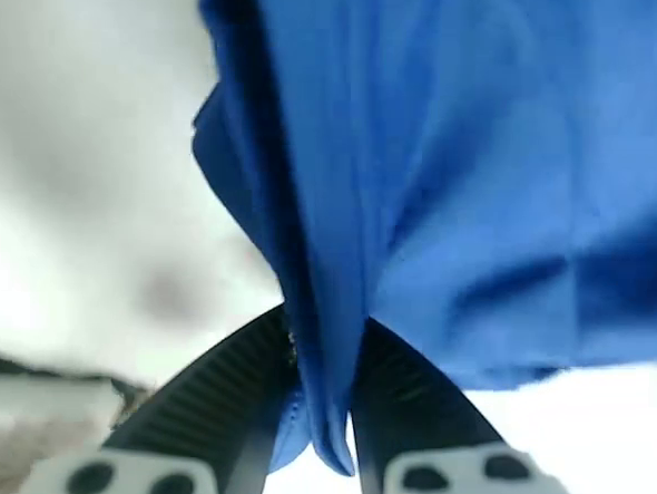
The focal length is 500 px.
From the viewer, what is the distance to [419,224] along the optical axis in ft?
0.459

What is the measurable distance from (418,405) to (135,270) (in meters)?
0.104

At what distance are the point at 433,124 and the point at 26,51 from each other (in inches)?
4.13

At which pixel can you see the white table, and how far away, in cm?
(66, 144), 14.1 cm

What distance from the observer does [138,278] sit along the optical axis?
0.161m

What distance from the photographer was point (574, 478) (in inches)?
7.28

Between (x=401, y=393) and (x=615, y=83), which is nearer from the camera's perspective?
(x=401, y=393)

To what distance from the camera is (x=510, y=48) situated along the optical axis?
0.117 m

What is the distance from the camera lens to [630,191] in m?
0.133

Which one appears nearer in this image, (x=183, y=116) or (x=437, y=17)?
(x=437, y=17)

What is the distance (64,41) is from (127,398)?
119 mm

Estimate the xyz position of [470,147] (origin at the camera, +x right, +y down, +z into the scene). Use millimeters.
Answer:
(37, -26, 130)

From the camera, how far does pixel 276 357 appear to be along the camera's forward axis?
4.28 inches

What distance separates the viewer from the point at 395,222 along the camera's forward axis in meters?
0.138

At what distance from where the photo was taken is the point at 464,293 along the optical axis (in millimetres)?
152

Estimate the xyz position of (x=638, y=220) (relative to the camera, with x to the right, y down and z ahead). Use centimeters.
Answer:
(8.5, -0.7, 13.6)

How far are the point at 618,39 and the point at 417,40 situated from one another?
0.047m

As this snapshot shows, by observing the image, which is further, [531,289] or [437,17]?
[531,289]
